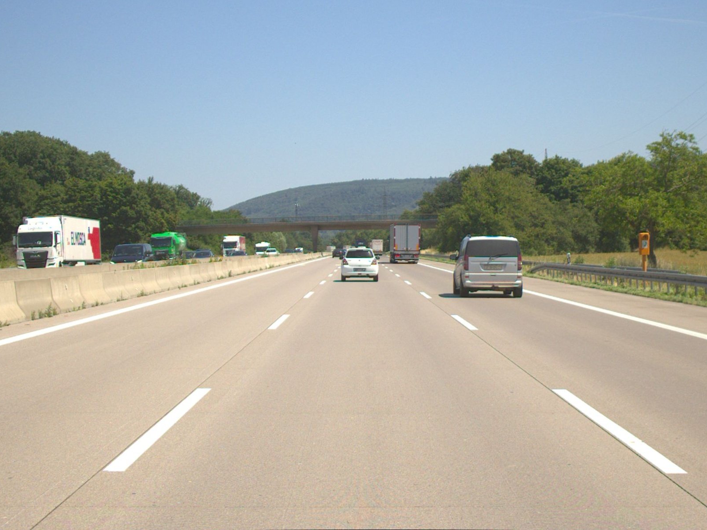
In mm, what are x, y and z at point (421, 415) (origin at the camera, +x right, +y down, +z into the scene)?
(613, 1349, 13655)

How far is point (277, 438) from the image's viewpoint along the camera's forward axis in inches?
471

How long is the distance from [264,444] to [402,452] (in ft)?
3.69

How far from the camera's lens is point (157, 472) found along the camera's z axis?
10.2 meters

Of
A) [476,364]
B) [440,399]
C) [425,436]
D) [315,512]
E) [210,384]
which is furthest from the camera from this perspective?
[476,364]

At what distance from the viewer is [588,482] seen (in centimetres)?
979

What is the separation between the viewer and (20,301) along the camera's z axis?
3006cm

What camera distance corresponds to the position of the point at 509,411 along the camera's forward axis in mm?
13975

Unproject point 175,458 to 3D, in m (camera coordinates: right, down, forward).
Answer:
(-1.27, 1.37, 10.84)

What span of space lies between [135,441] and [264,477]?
214cm

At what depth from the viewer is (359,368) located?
1887 cm

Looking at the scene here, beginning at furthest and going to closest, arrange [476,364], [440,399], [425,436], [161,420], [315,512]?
[476,364] → [440,399] → [161,420] → [425,436] → [315,512]

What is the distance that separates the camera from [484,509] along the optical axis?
28.5ft

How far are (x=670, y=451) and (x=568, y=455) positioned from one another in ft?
2.65

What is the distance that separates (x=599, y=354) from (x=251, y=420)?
8.96m

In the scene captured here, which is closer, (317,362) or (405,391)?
(405,391)

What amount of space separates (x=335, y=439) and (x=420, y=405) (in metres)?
2.58

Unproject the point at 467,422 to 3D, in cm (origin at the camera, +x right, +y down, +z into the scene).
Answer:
(98, 135, 1300)

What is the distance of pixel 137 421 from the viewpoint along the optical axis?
1303 centimetres

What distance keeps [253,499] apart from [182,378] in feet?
27.5

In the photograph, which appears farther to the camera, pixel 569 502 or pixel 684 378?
pixel 684 378

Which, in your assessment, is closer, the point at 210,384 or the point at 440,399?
the point at 440,399

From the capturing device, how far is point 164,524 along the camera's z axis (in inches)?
325
